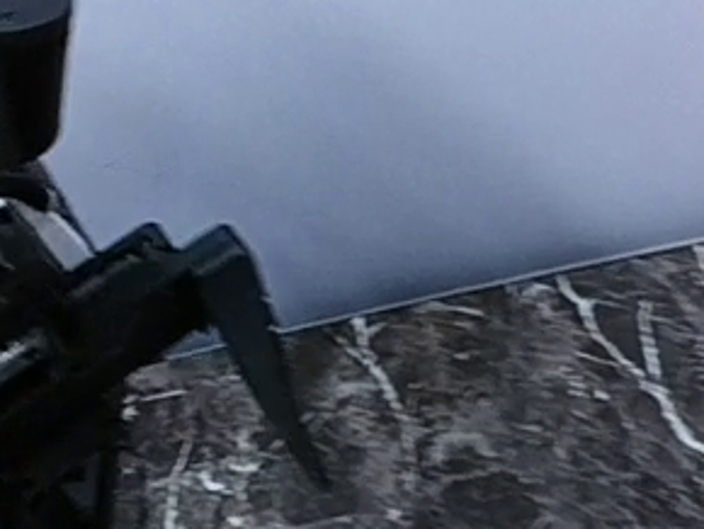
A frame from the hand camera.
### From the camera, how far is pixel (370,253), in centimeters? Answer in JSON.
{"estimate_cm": 66}

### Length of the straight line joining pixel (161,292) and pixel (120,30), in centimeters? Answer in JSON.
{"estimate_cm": 33}

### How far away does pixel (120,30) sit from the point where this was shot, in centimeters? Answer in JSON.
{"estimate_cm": 53}

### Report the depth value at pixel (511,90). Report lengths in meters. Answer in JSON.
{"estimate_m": 0.59}

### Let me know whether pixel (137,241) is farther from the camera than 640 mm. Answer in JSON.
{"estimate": false}

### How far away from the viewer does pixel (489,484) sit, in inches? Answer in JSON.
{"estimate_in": 20}

